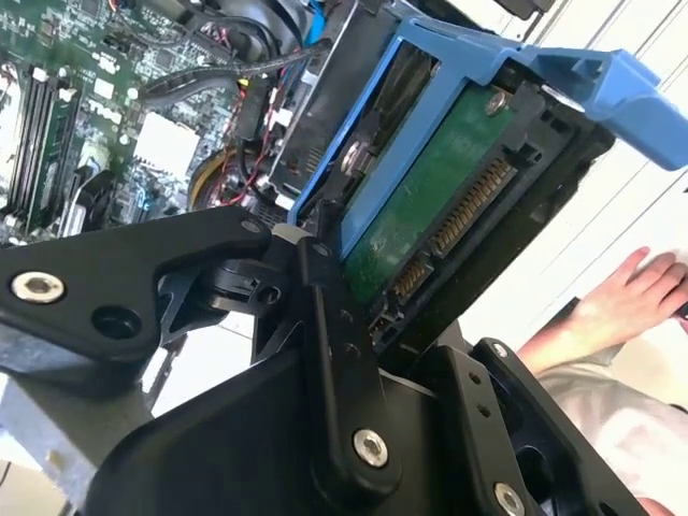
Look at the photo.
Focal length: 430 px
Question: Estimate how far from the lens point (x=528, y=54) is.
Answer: 0.092 m

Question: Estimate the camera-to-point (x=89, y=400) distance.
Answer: 0.064 m

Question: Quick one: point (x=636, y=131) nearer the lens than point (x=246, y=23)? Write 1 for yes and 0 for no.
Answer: 1

